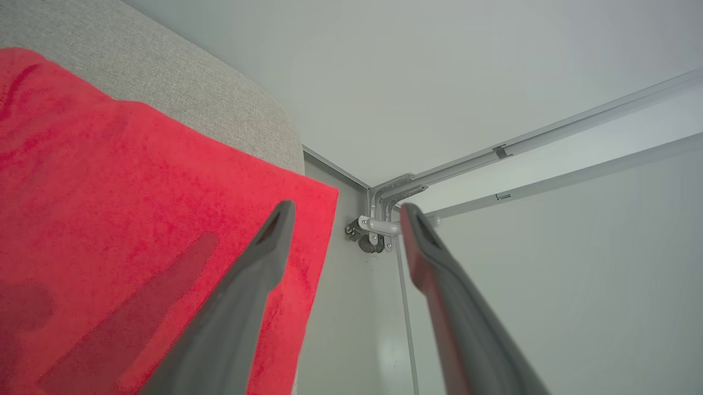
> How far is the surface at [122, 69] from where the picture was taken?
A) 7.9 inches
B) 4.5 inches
A)
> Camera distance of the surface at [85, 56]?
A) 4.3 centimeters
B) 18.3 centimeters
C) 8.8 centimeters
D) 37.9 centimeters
B)
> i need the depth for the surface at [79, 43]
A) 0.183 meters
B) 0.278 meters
A)
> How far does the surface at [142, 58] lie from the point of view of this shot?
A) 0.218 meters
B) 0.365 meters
A)
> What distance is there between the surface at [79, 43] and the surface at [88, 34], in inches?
0.5 inches
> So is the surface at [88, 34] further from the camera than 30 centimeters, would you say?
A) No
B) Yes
A)
